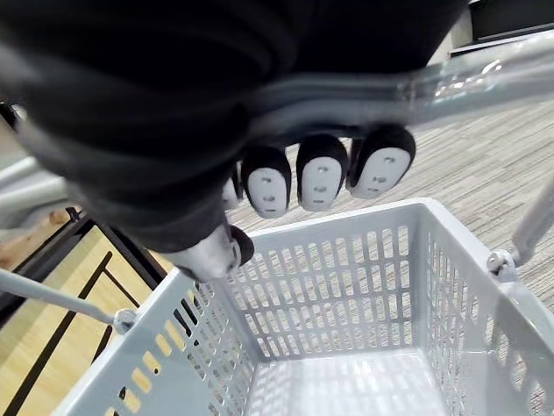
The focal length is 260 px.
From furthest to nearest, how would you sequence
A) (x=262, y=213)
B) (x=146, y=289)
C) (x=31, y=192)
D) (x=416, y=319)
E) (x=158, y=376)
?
1. (x=146, y=289)
2. (x=416, y=319)
3. (x=158, y=376)
4. (x=262, y=213)
5. (x=31, y=192)

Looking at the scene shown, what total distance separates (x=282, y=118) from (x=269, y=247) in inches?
8.83

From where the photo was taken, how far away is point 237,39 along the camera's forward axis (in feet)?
0.157

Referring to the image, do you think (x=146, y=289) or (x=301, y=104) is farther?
(x=146, y=289)

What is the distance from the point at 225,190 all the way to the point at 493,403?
19.1cm

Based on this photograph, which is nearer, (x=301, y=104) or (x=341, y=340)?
(x=301, y=104)

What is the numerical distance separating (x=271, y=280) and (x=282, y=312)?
0.049m

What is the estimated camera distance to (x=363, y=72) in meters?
0.067

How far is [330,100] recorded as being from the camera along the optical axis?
0.069 m

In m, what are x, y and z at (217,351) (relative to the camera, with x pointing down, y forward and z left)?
(0.162, 0.289, 0.066)

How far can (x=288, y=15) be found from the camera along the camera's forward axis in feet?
0.170

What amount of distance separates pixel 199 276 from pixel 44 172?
0.164 ft

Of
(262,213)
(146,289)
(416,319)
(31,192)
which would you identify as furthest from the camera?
(146,289)

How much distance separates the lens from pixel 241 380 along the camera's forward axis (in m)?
0.312

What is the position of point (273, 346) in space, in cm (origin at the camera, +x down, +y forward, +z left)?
(17.9, 33.5, 0.4)

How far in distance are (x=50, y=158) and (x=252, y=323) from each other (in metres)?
0.332

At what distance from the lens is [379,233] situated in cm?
26.2

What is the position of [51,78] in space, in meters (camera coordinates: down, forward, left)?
(-0.020, 0.041, 0.035)

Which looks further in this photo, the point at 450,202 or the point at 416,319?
the point at 450,202

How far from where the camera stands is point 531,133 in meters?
0.989

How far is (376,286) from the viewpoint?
0.280 m

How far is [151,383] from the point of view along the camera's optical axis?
18.9 centimetres

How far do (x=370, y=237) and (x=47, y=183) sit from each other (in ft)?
0.836
